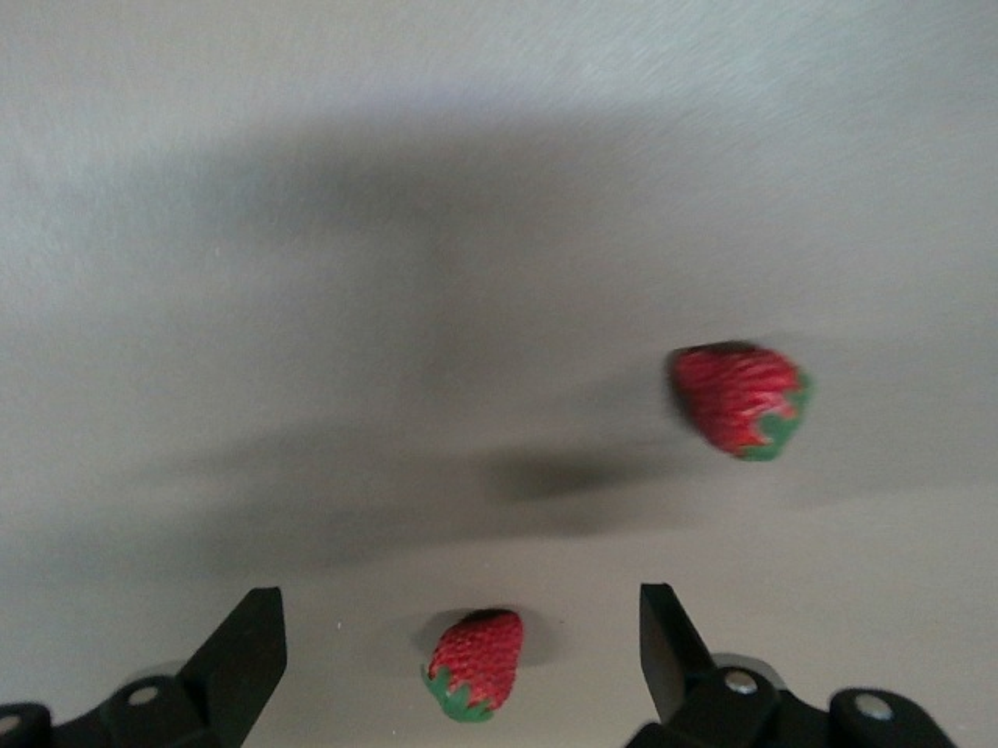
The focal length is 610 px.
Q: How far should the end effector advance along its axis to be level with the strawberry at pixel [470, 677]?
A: 0.037 meters.
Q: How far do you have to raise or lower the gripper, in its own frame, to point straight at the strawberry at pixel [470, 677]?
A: Down: 0.048 meters.
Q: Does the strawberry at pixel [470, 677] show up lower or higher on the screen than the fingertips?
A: Lower.
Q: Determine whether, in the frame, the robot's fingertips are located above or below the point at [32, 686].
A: Above.
